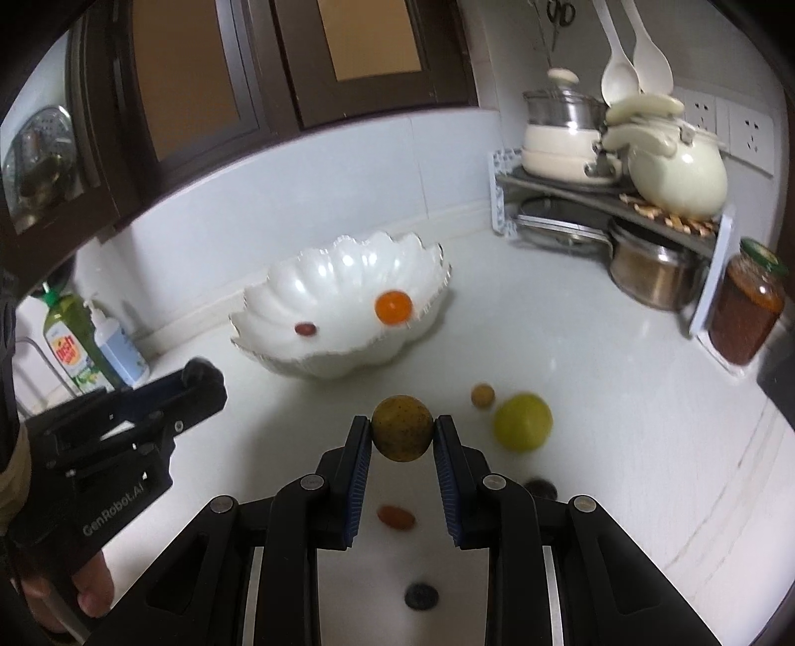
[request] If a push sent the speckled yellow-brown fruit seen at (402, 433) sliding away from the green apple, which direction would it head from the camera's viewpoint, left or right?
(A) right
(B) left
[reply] B
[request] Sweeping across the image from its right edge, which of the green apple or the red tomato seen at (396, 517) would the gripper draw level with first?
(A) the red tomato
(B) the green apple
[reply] B
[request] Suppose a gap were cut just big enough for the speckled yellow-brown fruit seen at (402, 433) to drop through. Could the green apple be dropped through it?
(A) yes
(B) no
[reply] B
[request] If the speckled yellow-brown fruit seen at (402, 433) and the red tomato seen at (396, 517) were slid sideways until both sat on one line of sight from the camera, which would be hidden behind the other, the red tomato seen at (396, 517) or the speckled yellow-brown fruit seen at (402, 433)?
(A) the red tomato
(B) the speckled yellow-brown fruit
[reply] A
